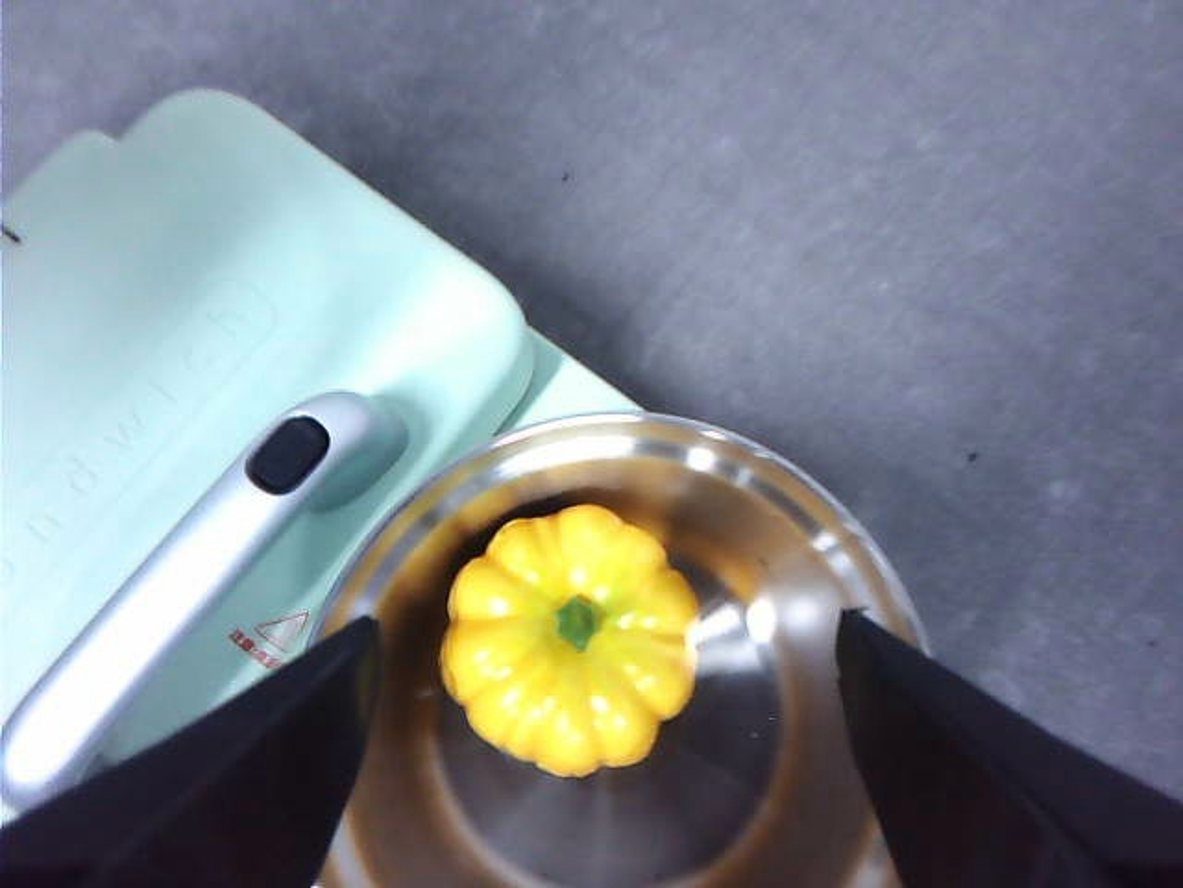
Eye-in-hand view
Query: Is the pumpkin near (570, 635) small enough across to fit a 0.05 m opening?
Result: nope
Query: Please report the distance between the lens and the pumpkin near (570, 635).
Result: 9.4 in
